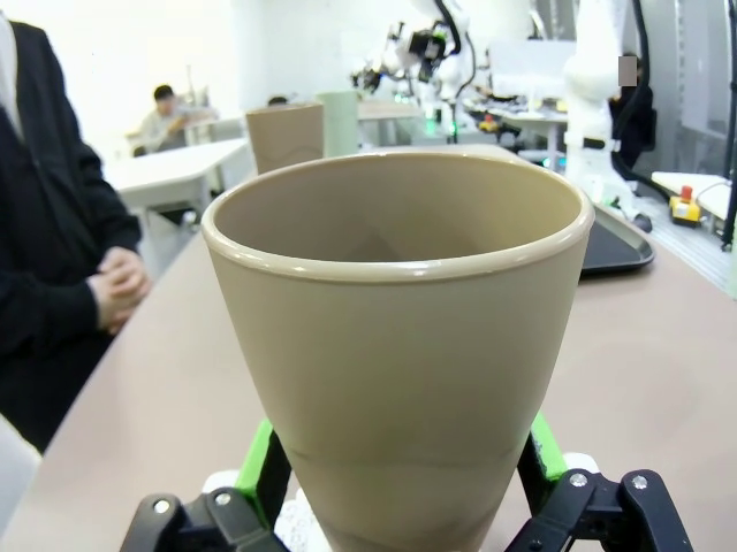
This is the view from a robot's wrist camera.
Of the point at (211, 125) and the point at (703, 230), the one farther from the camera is the point at (211, 125).
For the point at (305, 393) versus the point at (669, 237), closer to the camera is the point at (305, 393).
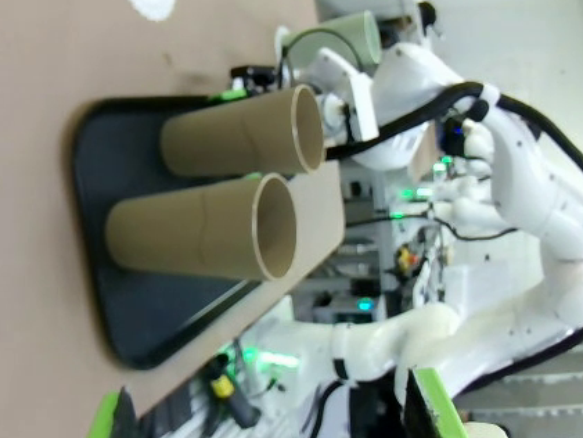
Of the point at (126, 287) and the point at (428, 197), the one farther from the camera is the point at (428, 197).
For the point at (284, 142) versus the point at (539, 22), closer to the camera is the point at (284, 142).
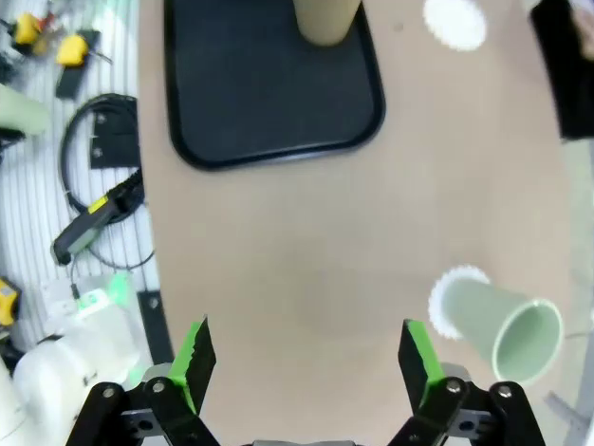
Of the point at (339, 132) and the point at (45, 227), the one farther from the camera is the point at (45, 227).
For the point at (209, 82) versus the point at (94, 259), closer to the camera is the point at (209, 82).
